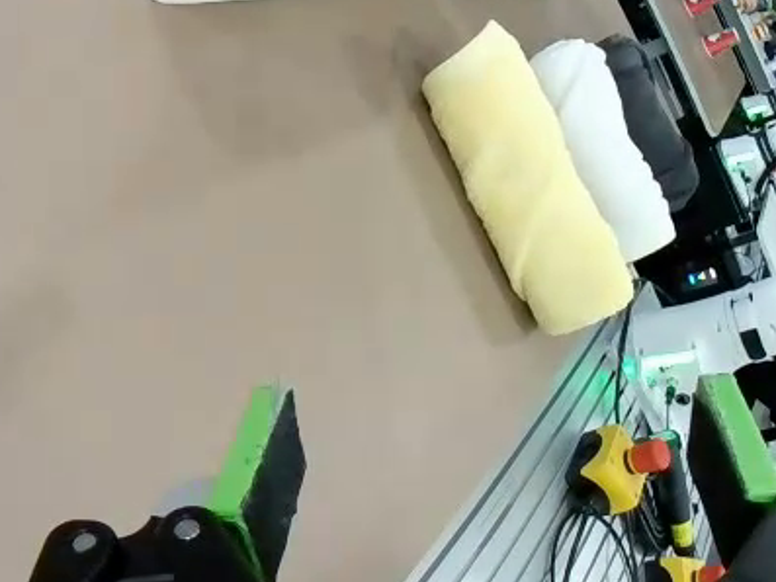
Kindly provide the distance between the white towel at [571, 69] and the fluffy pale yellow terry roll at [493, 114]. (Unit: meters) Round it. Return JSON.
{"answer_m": 0.17}
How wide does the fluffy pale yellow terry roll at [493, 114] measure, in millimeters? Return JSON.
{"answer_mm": 75}
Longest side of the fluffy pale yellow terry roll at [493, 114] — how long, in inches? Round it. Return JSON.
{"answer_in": 8}
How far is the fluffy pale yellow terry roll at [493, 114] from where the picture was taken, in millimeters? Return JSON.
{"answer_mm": 476}
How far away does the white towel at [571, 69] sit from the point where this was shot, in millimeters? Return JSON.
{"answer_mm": 619}
